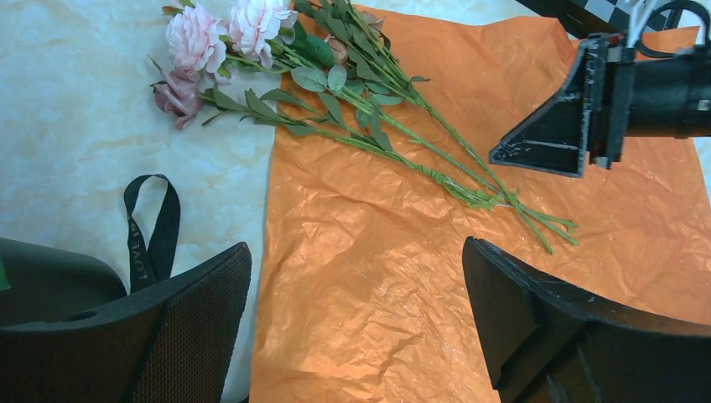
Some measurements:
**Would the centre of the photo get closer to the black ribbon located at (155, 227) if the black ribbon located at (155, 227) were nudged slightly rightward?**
yes

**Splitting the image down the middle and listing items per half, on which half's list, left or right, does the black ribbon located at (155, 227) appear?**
left

